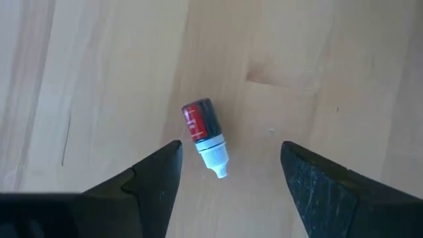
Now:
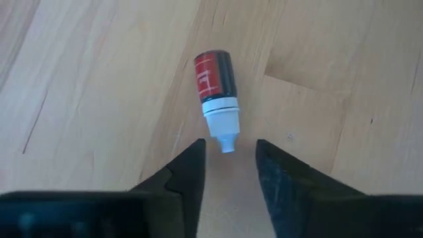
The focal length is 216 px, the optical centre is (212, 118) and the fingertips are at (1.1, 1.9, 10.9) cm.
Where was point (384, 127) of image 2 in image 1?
[348, 113]
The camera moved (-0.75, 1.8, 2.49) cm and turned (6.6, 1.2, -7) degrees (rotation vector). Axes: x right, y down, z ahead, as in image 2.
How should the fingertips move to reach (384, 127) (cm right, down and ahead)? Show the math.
In image 1: (348, 113)
Lens distortion: small
Without the rotation = (348, 113) rotated by (-6.6, -1.2, 7) degrees = (341, 154)
Parallax in x = 341 - 384 = -43 px
Pixels from centre = 341 - 212 = 129 px
Depth = (focal length * move right - pixels from centre * move ahead) / parallax = (216 * (-0.75) - 129 * 2.49) / (-43) = (-162 - 321.21) / (-43) = -483.21 / (-43) = 11.2 cm
Right of the camera = (x - centre x) * depth / focal length = (384 - 212) * 11.2 / 216 = 8.9 cm
Down from the camera = (y - centre y) * depth / focal length = (127 - 118) * 11.2 / 216 = 0.5 cm
From the fingertips = (right, down, depth) - fingertips = (8.9, 0.5, 11.2) - (1.1, 1.9, 10.9) = (7.8, -1.4, 0.3) cm
Would the fingertips close on that exact spot? no
